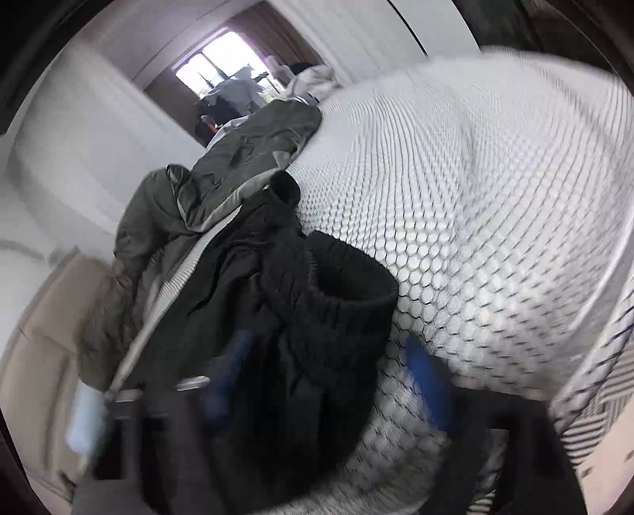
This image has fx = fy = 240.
Tell me the distance from the viewpoint to the spot at pixel [175, 150].
A: 1238 mm
B: 394 mm
C: 222 mm
D: 698 mm
A: 1238 mm
Of the spot at pixel [226, 137] and the spot at pixel [254, 101], which sits deeper in the scene?
A: the spot at pixel [254, 101]
B: the spot at pixel [226, 137]
A: the spot at pixel [254, 101]
What is the depth value of the spot at pixel [215, 161]?
A: 1386 mm
B: 4713 mm
C: 752 mm
D: 2556 mm
C: 752 mm
Tell me the distance from the viewpoint to the spot at pixel [255, 90].
A: 2496 mm
B: 4336 mm
C: 1437 mm
D: 7531 mm
A: 2496 mm
280 mm: is the spot at pixel [281, 121] farther than that from the camera?
A: Yes
B: No
A: Yes
camera to the spot at pixel [149, 331] distance pls
A: 569 mm
B: 990 mm
A: 569 mm
What is the distance between the spot at pixel [149, 331] and the spot at pixel [255, 90], measured point to point?
A: 7166 mm
B: 3262 mm
B: 3262 mm
